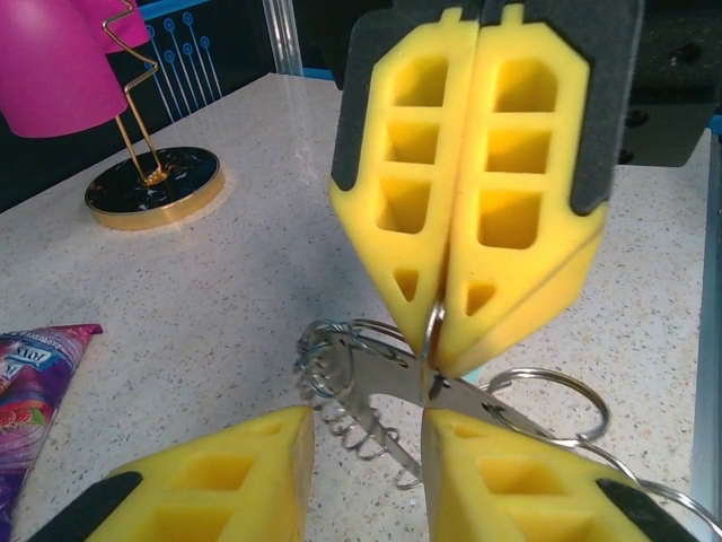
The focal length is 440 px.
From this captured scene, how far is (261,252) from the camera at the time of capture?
0.423 m

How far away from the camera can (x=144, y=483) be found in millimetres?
63

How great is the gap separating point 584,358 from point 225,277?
30.1 centimetres

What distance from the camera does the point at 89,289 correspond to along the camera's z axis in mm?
404

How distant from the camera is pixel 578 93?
0.072m

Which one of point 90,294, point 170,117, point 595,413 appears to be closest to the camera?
point 595,413

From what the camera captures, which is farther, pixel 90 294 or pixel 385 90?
pixel 90 294

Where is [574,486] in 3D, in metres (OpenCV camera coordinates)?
(0.030, 0.031, 0.062)

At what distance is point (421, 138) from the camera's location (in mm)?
84

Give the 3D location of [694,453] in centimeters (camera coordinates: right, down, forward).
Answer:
(19.2, 10.5, 25.0)

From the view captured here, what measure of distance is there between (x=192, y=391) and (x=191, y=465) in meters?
0.266

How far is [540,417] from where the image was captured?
0.273m

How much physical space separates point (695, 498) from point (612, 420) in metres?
0.052

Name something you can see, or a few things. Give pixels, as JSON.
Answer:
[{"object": "perforated band", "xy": [372, 384]}]

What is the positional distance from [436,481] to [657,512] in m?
0.033

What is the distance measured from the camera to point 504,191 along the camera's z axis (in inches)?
2.97

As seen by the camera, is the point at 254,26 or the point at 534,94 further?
the point at 254,26

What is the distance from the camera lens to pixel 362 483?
0.831 feet
